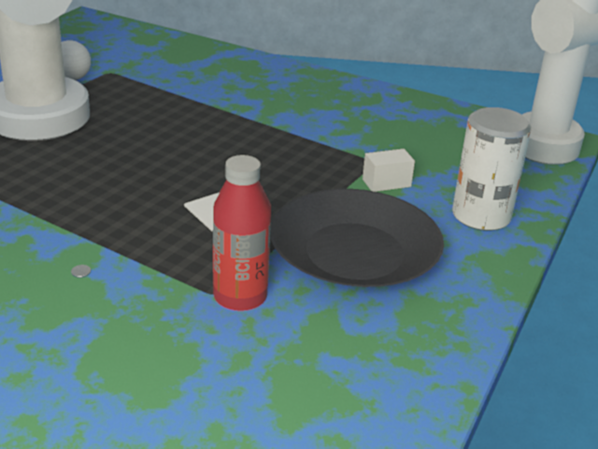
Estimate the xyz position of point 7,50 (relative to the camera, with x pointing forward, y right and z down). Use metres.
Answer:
(1.039, -0.346, -0.207)

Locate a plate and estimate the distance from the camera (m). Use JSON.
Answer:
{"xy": [357, 238], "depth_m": 0.928}

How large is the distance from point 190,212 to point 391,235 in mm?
222

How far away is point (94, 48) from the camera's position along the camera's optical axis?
132.7 centimetres

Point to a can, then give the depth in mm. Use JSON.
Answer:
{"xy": [491, 167], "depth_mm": 913}

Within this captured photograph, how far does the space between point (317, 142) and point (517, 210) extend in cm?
26.8

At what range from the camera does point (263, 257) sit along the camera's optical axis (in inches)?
31.58

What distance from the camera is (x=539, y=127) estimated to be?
1.09m

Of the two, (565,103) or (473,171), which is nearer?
(473,171)

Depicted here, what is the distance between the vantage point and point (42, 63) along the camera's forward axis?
3.450 ft

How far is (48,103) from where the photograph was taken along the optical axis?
1081 mm

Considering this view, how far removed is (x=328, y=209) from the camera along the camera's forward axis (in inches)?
37.65

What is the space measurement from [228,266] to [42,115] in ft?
1.31

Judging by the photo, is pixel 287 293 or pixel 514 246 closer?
pixel 287 293

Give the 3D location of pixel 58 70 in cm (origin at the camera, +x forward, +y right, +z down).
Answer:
(107.5, -29.6, -18.9)

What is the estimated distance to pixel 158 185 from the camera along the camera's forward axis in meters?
1.00

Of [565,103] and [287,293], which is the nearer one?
[287,293]

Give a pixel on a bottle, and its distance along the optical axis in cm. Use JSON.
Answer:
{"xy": [241, 238], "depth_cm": 77.7}

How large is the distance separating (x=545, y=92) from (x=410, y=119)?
190 mm

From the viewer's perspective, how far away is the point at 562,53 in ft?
3.39

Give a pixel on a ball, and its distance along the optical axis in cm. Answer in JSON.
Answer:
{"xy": [75, 60], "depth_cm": 119.1}
